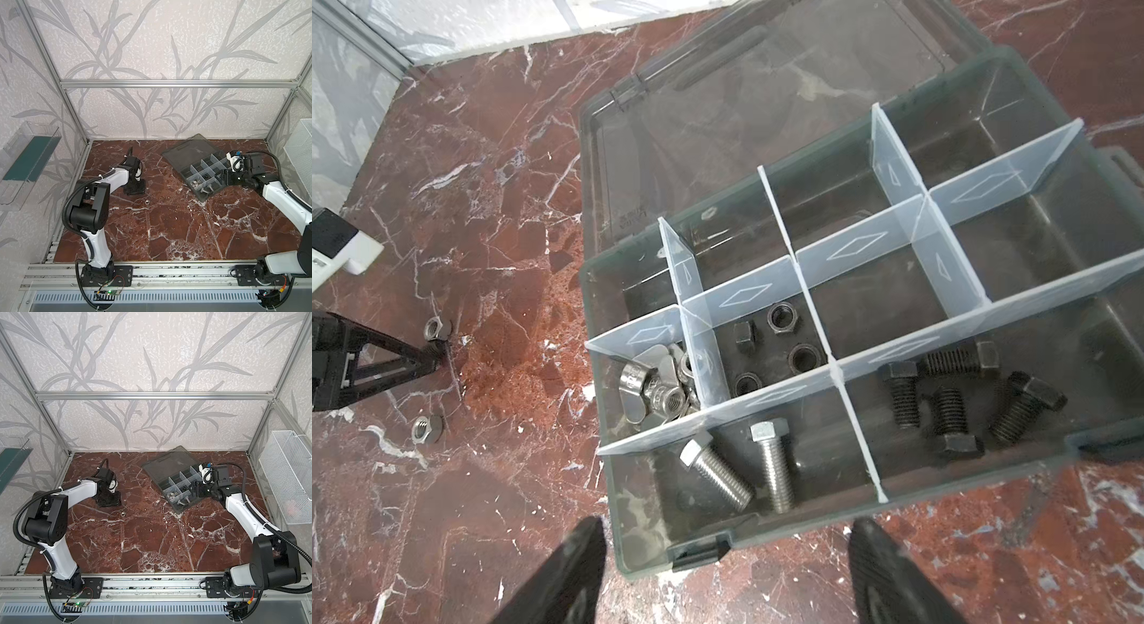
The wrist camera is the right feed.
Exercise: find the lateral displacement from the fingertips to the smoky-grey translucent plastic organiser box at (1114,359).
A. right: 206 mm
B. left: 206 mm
A.
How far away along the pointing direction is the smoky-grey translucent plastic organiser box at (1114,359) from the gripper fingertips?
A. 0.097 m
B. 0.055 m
A.
